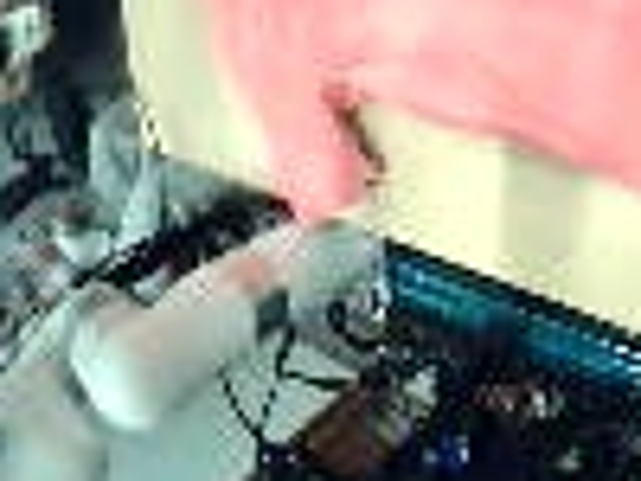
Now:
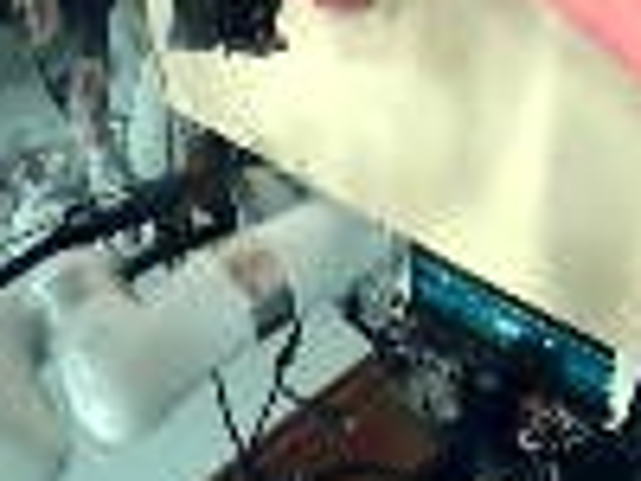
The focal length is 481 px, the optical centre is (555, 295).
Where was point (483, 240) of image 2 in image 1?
[448, 236]
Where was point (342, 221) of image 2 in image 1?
[325, 228]
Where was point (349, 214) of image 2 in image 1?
[330, 221]
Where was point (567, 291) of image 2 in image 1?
[525, 273]
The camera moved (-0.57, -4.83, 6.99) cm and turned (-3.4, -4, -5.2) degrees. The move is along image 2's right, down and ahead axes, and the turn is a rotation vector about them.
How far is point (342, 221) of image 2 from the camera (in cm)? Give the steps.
Same point in image 1: (325, 228)
Lens distortion: too large to triangulate
Estimated depth ≈ 42.3 cm
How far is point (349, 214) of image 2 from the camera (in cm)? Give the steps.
Same point in image 1: (330, 221)
Lens distortion: too large to triangulate
Estimated depth ≈ 42.7 cm
